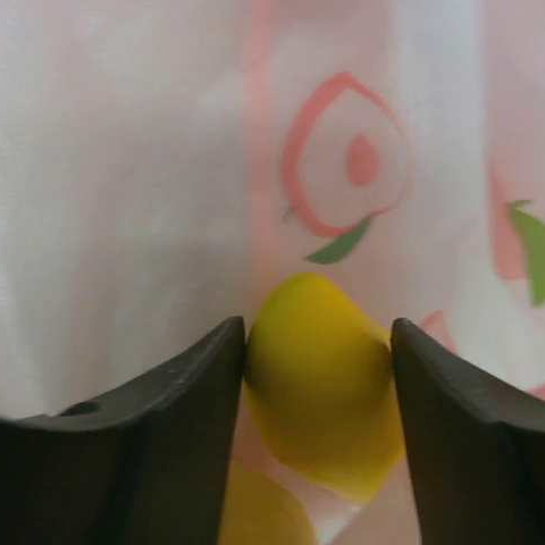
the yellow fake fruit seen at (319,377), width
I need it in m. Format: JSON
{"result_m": 0.05}
